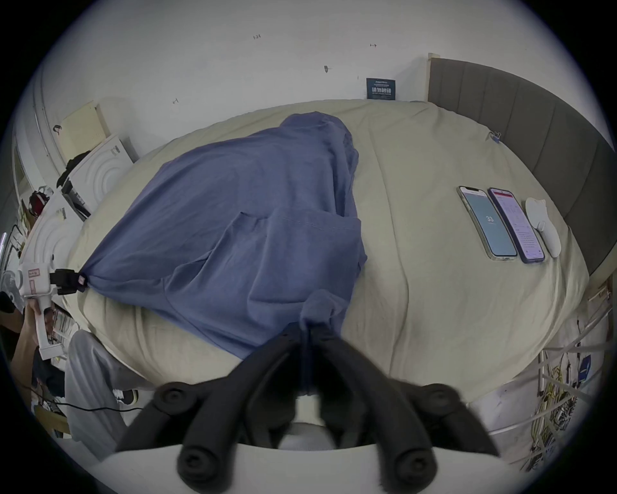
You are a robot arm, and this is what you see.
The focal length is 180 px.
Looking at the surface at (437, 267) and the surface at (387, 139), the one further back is the surface at (387, 139).
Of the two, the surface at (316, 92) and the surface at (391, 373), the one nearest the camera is the surface at (391, 373).
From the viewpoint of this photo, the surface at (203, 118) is eighty-seven centimetres away.
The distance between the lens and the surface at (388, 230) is twenty-one centimetres.
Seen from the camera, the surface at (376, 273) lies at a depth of eighteen centimetres.
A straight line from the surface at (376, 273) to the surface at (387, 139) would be thirty-four centimetres long.
